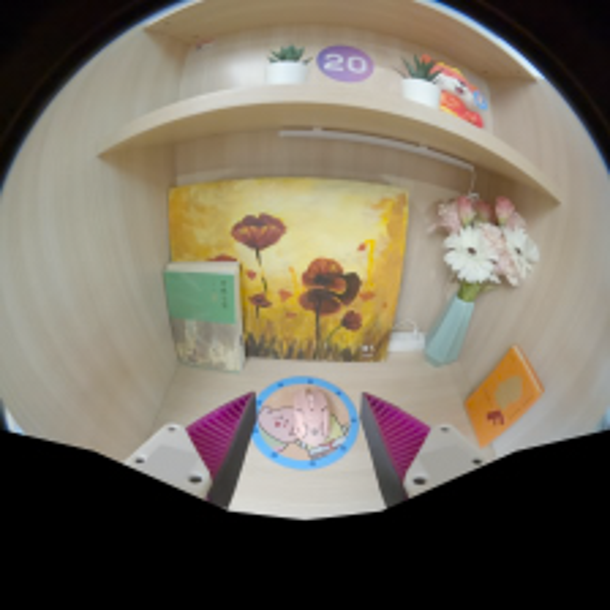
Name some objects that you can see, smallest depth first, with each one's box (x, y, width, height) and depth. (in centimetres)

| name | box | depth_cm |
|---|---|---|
| pink and white flower bouquet | [436, 196, 103, 106] | 33.0 |
| blue round coaster | [253, 376, 106, 95] | 35.5 |
| green book | [163, 261, 82, 109] | 45.5 |
| poppy flower painting | [169, 177, 239, 185] | 45.8 |
| light blue vase | [425, 297, 49, 71] | 48.5 |
| white power strip | [389, 332, 36, 19] | 59.1 |

